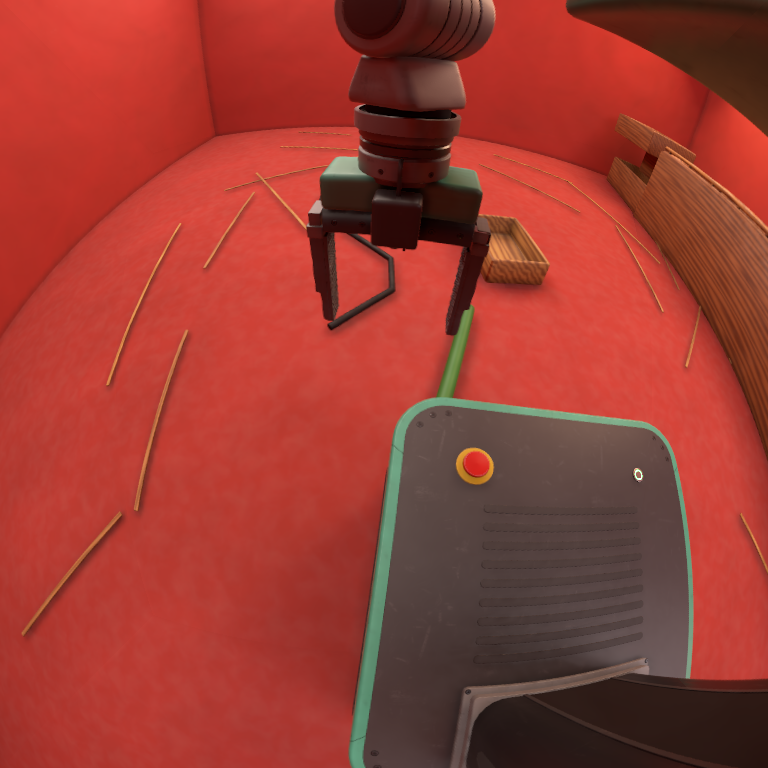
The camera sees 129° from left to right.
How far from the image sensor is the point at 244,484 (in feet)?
2.022

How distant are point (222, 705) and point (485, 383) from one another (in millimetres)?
878

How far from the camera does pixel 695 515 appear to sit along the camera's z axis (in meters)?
0.574

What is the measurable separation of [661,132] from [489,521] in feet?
10.472

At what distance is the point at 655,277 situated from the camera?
1.156 m

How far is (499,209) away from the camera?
1314mm

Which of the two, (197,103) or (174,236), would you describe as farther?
(197,103)

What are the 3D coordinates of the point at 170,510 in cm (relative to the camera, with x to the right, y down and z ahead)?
(-43.4, 25.7, 56.8)

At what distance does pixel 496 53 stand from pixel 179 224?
89.76 inches

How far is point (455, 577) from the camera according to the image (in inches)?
12.62

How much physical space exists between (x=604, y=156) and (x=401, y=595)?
121.48 inches

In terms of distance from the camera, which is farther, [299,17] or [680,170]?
[299,17]

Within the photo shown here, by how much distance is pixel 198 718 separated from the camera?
336 millimetres

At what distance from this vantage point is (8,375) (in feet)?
2.350

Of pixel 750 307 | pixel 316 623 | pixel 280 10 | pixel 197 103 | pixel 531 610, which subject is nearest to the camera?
pixel 531 610

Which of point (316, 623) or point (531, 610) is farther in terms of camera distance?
point (316, 623)

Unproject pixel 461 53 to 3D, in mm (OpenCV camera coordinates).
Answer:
(47, -201, 134)

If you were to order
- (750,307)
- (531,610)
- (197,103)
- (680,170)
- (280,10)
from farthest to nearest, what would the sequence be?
(197,103), (280,10), (680,170), (750,307), (531,610)

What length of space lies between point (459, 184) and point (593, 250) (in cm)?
138.7

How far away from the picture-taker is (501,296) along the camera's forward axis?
3.153 ft

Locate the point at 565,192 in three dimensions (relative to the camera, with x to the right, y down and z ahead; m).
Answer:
(1.055, -1.113, 1.575)

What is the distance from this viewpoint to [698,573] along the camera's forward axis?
48.7 cm

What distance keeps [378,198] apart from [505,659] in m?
0.435
